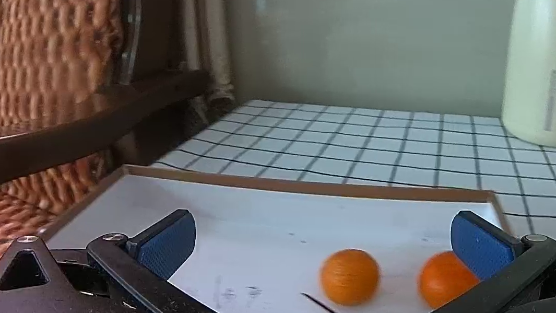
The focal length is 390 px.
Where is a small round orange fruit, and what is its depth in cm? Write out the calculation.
Location: (349, 276)
Edges: (319, 277), (379, 277)
Size in the image = 379 − 319 = 60 px
Physical size ≈ 3.8 cm
Depth = focal length × physical size ÷ size in the image = 390 × 3.8 ÷ 60 = 24.7 cm
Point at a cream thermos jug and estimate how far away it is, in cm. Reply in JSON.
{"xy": [552, 51], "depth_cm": 42.2}
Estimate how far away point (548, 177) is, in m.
0.39
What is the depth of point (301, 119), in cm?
58.4
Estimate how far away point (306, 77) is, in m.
0.69
